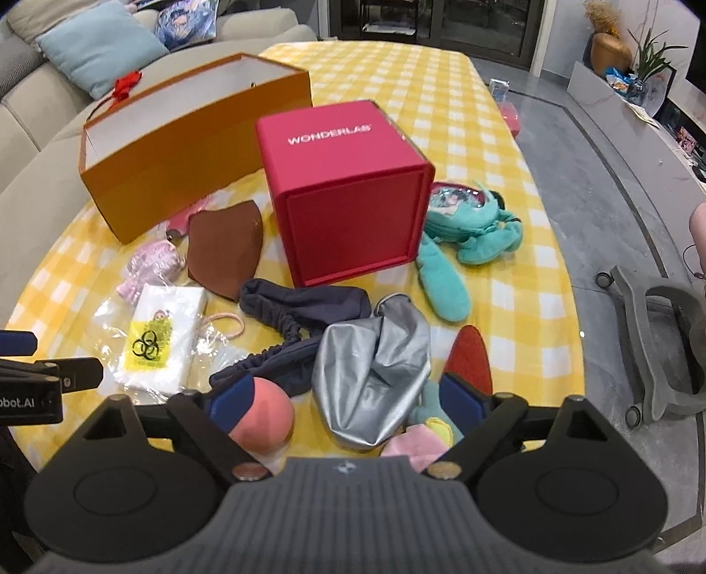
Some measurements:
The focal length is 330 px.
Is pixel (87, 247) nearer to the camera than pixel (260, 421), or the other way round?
pixel (260, 421)

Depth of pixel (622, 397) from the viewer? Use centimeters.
58.1

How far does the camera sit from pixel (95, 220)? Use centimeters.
34.8

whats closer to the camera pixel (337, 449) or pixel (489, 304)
pixel (337, 449)

